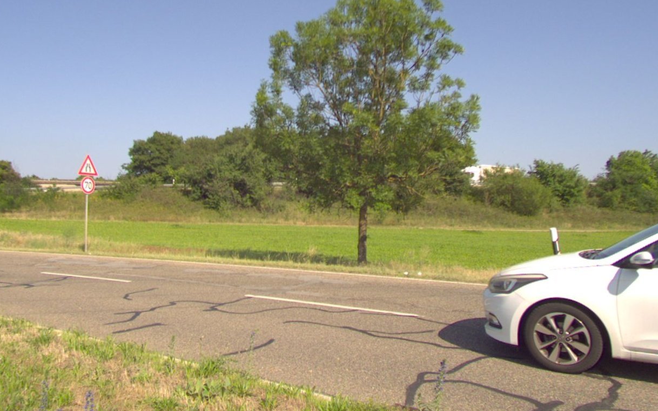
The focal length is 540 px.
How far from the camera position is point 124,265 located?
13.4m

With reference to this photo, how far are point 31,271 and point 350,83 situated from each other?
9366 mm

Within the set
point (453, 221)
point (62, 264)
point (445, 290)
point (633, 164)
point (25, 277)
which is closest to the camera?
point (445, 290)

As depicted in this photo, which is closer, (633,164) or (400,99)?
(400,99)

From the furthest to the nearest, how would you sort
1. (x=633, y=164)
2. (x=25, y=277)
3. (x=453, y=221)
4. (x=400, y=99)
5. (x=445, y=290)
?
(x=633, y=164) > (x=453, y=221) > (x=400, y=99) > (x=25, y=277) > (x=445, y=290)

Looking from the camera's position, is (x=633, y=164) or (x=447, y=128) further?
(x=633, y=164)

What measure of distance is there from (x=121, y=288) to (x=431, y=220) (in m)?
50.7

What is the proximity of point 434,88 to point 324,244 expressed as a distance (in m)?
15.1

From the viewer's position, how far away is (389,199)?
514 inches

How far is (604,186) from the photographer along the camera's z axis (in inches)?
2899

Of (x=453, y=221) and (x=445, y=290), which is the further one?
(x=453, y=221)

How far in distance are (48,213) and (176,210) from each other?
15070 mm

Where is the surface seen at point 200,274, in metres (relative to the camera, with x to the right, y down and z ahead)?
(-2.86, 1.48, 11.73)

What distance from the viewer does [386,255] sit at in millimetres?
23009

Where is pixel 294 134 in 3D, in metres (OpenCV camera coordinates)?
(-0.92, -1.76, 13.81)

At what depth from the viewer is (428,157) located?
1478 centimetres

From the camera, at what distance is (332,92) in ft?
50.9

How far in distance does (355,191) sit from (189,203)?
4578 cm

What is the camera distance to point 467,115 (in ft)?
45.1

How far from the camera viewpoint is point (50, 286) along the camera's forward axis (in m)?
9.65

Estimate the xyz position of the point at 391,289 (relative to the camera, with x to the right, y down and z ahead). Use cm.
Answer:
(106, 141, 950)

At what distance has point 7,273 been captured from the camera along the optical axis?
11753 millimetres

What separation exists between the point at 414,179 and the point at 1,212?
189 feet
